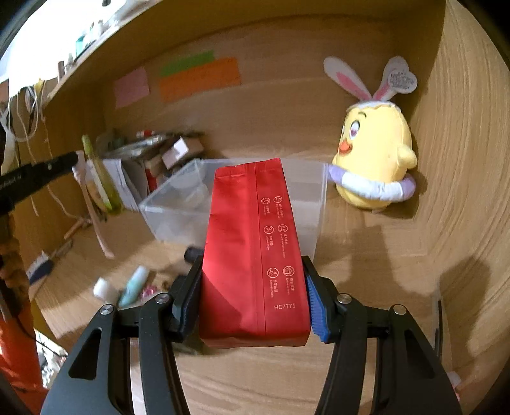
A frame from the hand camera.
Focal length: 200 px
[request] What width must the gripper clear to close on the red pouch, in meters? Digits only.
[reply] 0.052
[request] Is the yellow bunny-eared plush farther from the camera than the red pouch, or is it the other way around?
[reply] yellow bunny-eared plush
[request] How much distance separates the camera from the green bottle, in meters? Digits only.
[reply] 0.397
